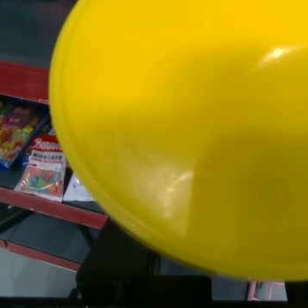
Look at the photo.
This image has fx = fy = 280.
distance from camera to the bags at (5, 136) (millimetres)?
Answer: 813 millimetres
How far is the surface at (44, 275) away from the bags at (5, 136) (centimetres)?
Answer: 57.4 centimetres
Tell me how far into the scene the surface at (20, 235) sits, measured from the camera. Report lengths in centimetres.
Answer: 110.5 centimetres
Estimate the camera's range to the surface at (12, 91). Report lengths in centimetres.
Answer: 36.0 centimetres
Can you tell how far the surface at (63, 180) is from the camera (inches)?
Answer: 28.6 inches
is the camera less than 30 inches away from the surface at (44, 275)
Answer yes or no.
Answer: no
